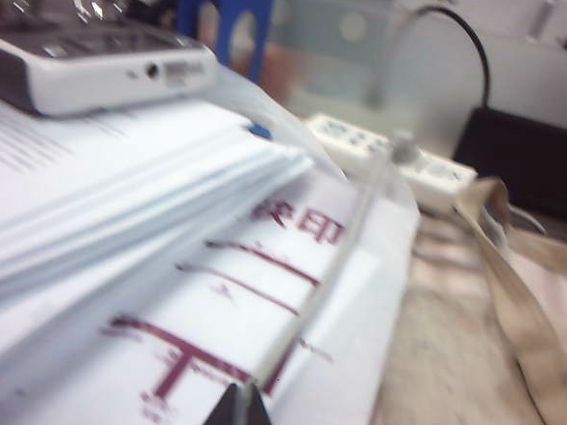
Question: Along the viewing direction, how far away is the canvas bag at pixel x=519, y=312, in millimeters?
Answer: 298

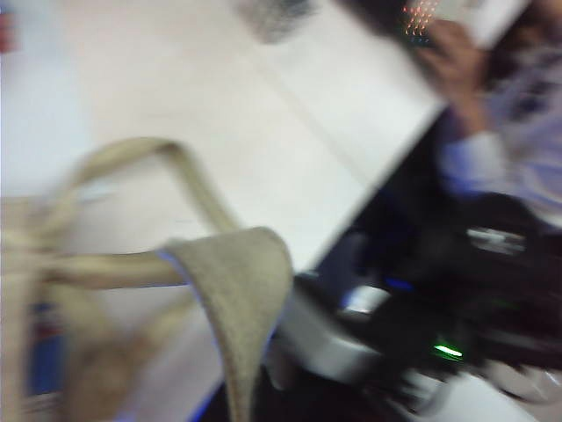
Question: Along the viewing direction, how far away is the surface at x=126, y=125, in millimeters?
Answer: 445

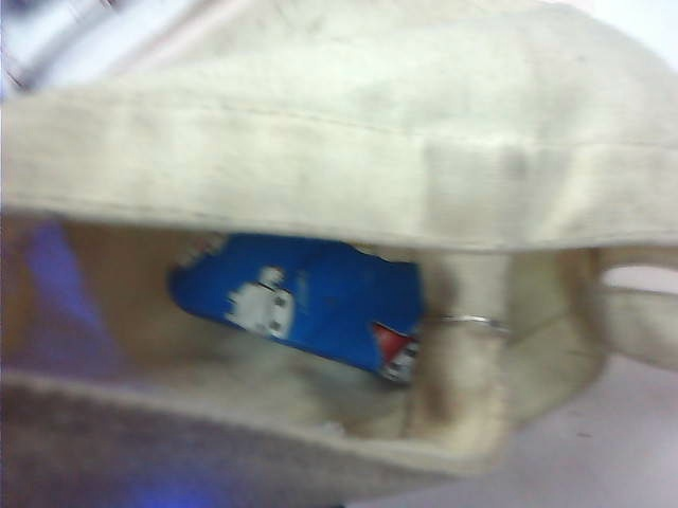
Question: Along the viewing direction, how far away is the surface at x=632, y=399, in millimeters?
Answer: 184

